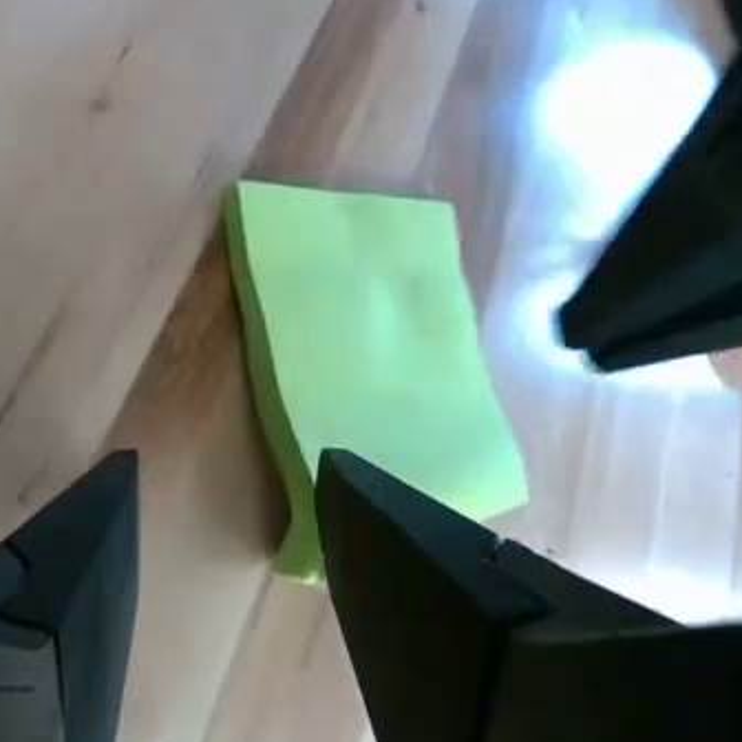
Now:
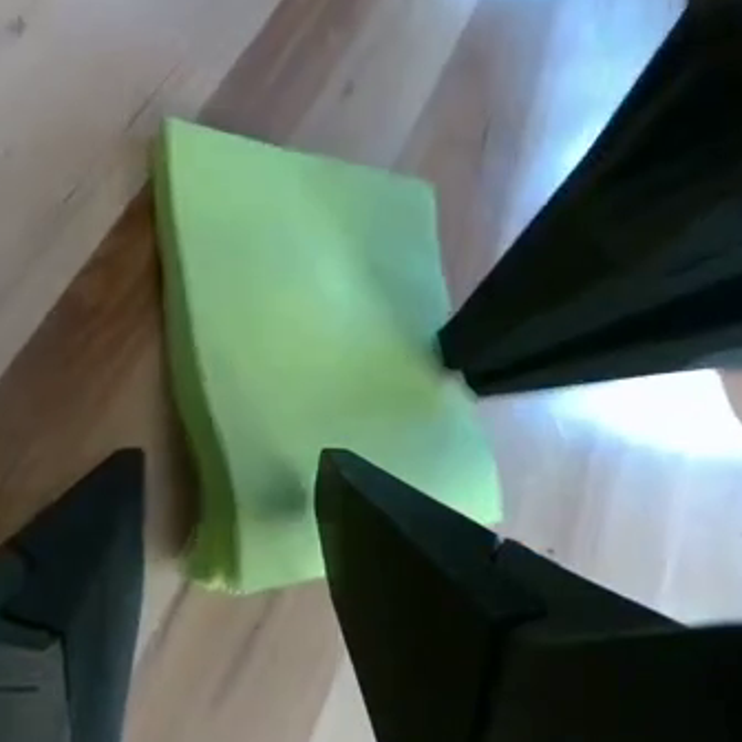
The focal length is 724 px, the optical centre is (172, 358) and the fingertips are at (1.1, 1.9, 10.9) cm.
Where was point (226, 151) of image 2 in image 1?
[282, 199]
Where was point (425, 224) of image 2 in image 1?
[447, 238]
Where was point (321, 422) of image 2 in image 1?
[375, 426]
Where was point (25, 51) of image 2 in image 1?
[108, 126]
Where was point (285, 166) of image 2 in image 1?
[329, 204]
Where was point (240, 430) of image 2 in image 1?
[313, 438]
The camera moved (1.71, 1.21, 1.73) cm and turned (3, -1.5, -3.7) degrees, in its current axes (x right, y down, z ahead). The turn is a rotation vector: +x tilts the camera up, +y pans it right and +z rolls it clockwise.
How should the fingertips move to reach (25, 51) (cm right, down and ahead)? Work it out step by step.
In image 1: (108, 126)
Lens distortion: small
Without the rotation = (108, 126) rotated by (-3, 1.5, 3.7) degrees = (142, 165)
Shift in x = 142 - 25 = 117 px
Pixels from centre = 142 - 172 = -30 px
Depth = (focal length × move right - pixels from centre × move ahead) / shift = (724 × 1.71 - (-30) × 1.73) / 117 = (1238.04 - (-51.9)) / 117 = 1289.94 / 117 = 11.0 cm
Right of the camera = (x - centre x) × depth / focal length = (25 - 172) × 11.0 / 724 = -2.2 cm
Down from the camera = (y - centre y) × depth / focal length = (51 - 358) × 11.0 / 724 = -4.7 cm
From the fingertips = (right, down, depth) - fingertips = (-2.2, -4.7, 11.0) - (1.1, 1.9, 10.9) = (-3.3, -6.6, 0.1) cm
Would the fingertips close on that exact spot? no
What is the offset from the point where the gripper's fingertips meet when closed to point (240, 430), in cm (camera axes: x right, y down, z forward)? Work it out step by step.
In image 1: (313, 438)
Lens distortion: small
Without the rotation = (313, 438) rotated by (-3, 1.5, 3.7) degrees = (327, 487)
Shift in x = 327 - 240 = 87 px
Pixels from centre = 327 - 172 = 155 px
Depth = (focal length × move right - pixels from centre × move ahead) / shift = (724 × 1.71 - 155 × 1.73) / 87 = (1238.04 - 268.15) / 87 = 969.89 / 87 = 11.1 cm
Right of the camera = (x - centre x) × depth / focal length = (240 - 172) × 11.1 / 724 = 1.0 cm
Down from the camera = (y - centre y) × depth / focal length = (430 - 358) × 11.1 / 724 = 1.1 cm
From the fingertips = (right, down, depth) - fingertips = (1.0, 1.1, 11.1) - (1.1, 1.9, 10.9) = (-0.1, -0.8, 0.2) cm
Would the fingertips close on that exact spot? maybe
